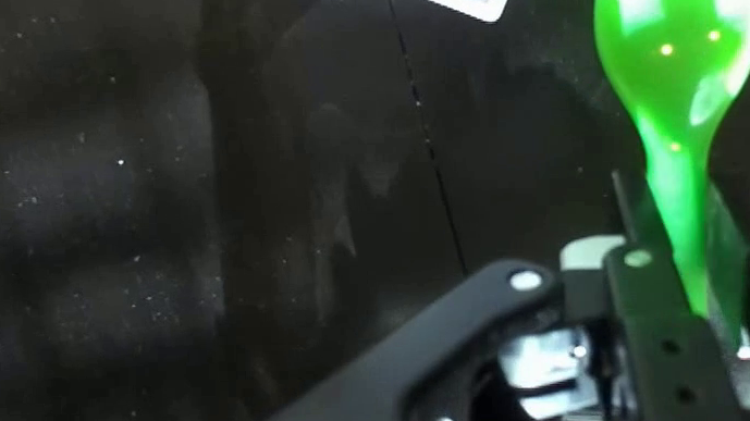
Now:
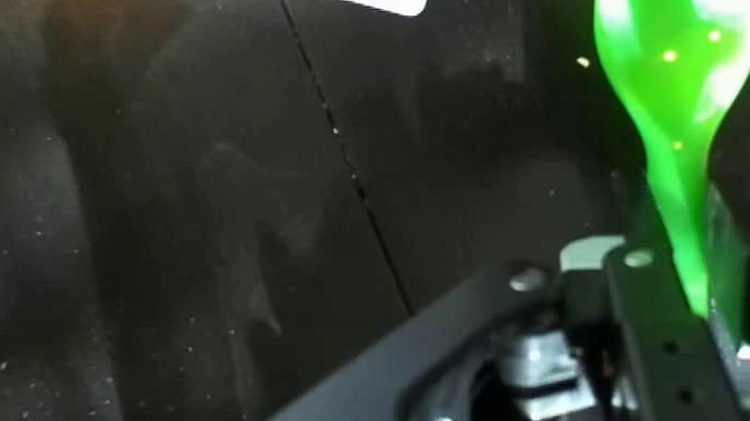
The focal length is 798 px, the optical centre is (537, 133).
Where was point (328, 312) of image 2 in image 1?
[395, 244]
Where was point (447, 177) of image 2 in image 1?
[502, 149]
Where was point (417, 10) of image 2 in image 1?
[494, 17]
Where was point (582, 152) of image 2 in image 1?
[609, 141]
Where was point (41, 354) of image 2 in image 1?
[168, 252]
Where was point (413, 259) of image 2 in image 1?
[467, 209]
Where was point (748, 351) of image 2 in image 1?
moved
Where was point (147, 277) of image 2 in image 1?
[258, 202]
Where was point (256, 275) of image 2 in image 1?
[343, 209]
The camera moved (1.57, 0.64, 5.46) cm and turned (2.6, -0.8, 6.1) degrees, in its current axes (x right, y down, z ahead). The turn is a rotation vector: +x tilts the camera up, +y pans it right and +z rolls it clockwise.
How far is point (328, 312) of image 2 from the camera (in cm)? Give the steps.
Same point in image 1: (395, 244)
Lens distortion: small
With the camera's turn undone = (395, 244) rotated by (-2.6, 0.8, -6.1) degrees = (420, 295)
Shift in x = 420 - 328 = 92 px
Pixels from centre = 420 - 537 = -117 px
Depth = (focal length · move right - pixels from centre · move ahead) / shift = (798 · 1.57 - (-117) · 5.46) / 92 = (1252.86 - (-638.82)) / 92 = 1891.68 / 92 = 20.6 cm
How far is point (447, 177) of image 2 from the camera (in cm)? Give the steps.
Same point in image 1: (502, 149)
Lens distortion: small
With the camera's turn undone = (502, 149) rotated by (-2.6, 0.8, -6.1) degrees = (517, 188)
Shift in x = 517 - 447 = 70 px
Pixels from centre = 517 - 537 = -20 px
Depth = (focal length · move right - pixels from centre · move ahead) / shift = (798 · 1.57 - (-20) · 5.46) / 70 = (1252.86 - (-109.2)) / 70 = 1362.06 / 70 = 19.5 cm
